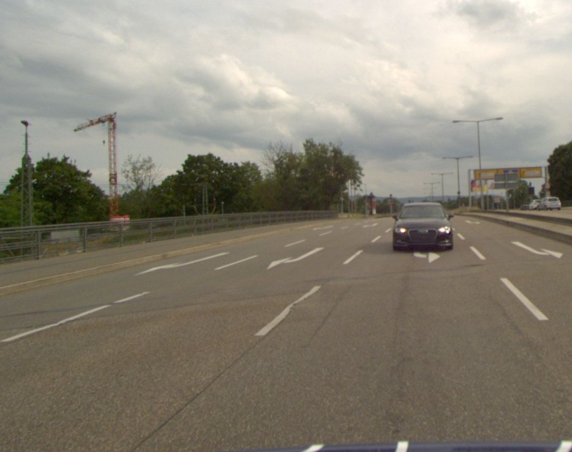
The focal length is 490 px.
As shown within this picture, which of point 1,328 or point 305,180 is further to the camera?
point 305,180

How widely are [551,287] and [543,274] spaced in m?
1.64

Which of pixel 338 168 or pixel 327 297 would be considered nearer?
pixel 327 297

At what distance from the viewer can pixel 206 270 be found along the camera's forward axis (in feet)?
45.2

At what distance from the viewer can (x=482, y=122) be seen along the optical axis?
1968 inches

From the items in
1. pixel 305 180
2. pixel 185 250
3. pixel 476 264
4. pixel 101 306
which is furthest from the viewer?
pixel 305 180

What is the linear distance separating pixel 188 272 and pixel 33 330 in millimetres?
5516

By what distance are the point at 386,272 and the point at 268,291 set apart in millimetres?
2723

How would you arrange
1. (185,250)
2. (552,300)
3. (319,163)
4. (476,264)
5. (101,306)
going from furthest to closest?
(319,163) → (185,250) → (476,264) → (101,306) → (552,300)

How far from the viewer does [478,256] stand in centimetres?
1307

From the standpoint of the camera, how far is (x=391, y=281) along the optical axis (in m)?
9.50

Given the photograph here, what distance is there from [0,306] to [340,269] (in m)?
6.61

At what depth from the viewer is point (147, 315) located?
28.1ft

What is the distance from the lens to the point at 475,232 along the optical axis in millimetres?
22407

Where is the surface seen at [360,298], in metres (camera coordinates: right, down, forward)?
(1.34, 1.24, 8.32)

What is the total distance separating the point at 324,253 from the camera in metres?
15.8

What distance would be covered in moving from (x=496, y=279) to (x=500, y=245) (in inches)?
275

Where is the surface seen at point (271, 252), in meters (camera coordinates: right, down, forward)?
(-0.26, 0.92, 17.51)

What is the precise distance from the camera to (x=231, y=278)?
1190 cm

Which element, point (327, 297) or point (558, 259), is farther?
point (558, 259)

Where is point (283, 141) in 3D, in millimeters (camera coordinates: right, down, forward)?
(440, -10672, 62764)

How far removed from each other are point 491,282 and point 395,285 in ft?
6.56

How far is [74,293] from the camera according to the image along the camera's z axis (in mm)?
11722
